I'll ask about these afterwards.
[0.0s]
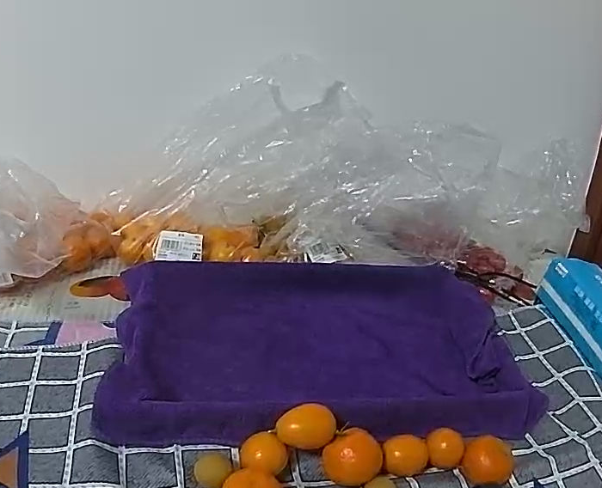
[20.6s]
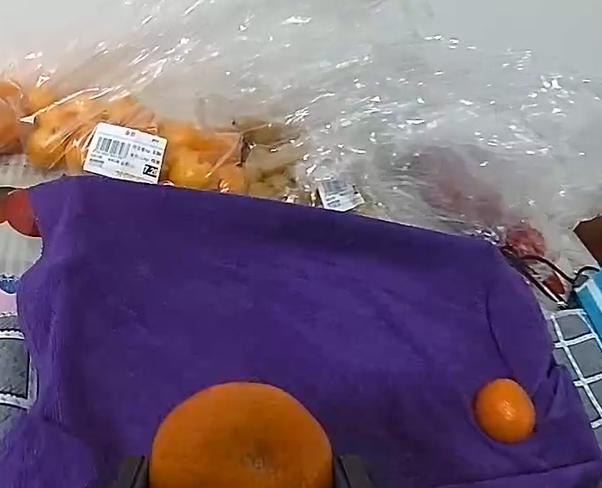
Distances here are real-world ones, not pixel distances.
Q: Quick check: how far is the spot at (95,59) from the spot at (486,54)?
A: 26.4 centimeters
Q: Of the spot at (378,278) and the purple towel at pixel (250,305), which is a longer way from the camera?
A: The spot at (378,278)
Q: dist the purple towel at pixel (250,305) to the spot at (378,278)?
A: 11.0 centimeters
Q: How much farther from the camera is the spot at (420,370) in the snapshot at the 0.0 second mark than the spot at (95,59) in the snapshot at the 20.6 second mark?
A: 14.1 centimeters
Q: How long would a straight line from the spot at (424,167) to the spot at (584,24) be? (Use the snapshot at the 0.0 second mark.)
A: 42.5 centimeters
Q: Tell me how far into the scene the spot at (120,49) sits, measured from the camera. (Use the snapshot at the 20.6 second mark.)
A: 33.1 centimeters
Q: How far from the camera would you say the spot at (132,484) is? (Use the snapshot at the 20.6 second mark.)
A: 8.9 centimeters
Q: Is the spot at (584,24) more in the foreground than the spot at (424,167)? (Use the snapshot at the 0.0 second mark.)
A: No
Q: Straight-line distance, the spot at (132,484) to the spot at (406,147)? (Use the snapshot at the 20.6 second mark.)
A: 33.7 centimeters
